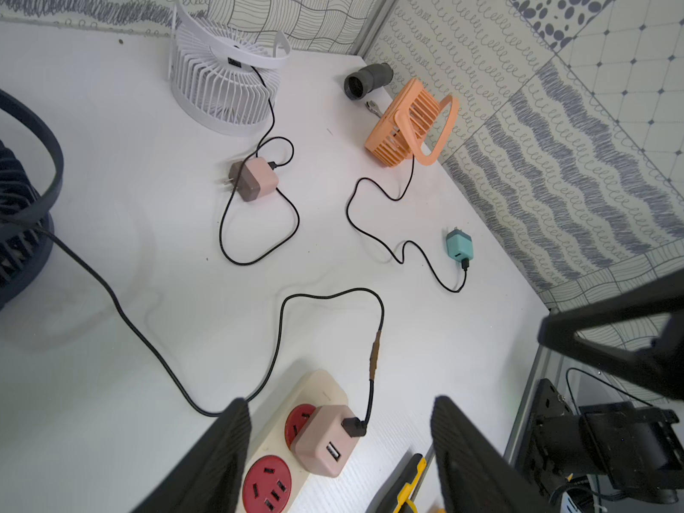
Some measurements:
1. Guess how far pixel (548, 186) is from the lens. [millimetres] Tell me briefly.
Pixel (548, 186) appears at a camera distance of 547 mm.
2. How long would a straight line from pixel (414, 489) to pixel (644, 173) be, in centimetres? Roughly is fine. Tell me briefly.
From pixel (414, 489) to pixel (644, 173) it is 56 cm.
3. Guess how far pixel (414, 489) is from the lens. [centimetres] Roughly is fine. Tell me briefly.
From where the picture was taken, pixel (414, 489) is about 29 cm away.
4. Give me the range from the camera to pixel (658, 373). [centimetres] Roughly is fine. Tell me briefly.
Along the camera's viewing axis, pixel (658, 373) is 14 cm out.
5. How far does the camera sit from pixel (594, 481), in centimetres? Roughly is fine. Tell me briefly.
Seen from the camera, pixel (594, 481) lies at a depth of 39 cm.
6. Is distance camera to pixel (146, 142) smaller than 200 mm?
No.
